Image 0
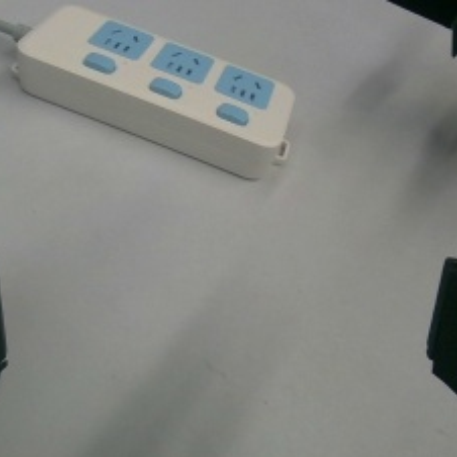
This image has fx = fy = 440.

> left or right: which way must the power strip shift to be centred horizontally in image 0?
right
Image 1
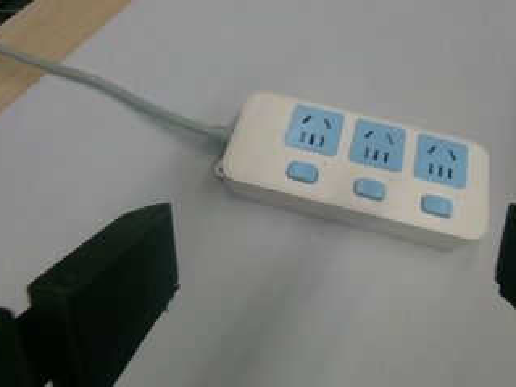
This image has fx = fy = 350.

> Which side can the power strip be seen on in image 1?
right
